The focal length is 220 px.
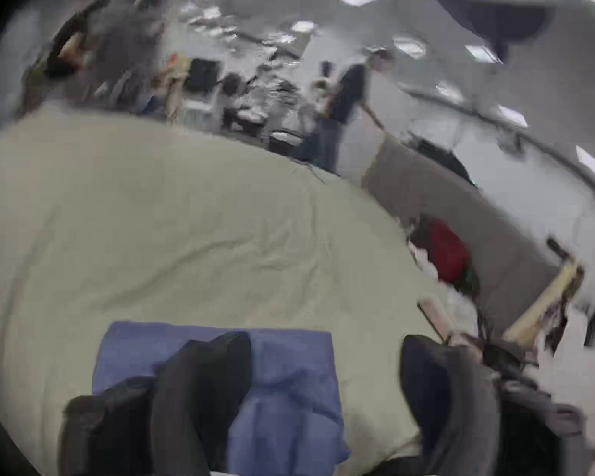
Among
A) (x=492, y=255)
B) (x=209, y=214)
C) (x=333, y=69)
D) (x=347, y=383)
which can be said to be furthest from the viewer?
(x=333, y=69)

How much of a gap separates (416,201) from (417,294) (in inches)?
20.92

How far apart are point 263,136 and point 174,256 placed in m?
3.596

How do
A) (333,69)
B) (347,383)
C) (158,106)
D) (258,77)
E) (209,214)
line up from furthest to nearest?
(258,77)
(333,69)
(158,106)
(209,214)
(347,383)

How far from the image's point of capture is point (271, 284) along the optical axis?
13.73 inches

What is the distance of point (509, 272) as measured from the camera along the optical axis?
50.0 cm

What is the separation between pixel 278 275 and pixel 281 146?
2719mm

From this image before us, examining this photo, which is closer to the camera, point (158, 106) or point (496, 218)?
point (496, 218)

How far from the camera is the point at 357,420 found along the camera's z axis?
0.680 ft

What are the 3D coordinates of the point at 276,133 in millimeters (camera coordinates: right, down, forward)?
(-323, -1433, 2791)

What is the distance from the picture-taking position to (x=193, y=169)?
0.532 meters

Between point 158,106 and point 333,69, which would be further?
point 333,69

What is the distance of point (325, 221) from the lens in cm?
64.9

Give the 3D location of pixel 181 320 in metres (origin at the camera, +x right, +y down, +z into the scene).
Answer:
(-0.141, 0.096, 0.227)

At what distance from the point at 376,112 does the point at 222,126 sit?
7.817 ft

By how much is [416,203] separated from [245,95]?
3.333 m

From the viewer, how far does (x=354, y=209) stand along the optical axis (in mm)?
887

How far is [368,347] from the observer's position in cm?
32.3

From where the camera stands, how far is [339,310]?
36.9 centimetres

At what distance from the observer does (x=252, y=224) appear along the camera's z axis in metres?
0.458

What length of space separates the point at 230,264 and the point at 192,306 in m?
0.103

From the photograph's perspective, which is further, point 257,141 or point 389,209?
point 257,141

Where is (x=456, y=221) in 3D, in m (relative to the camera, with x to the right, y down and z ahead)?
(0.639, -0.071, 0.724)
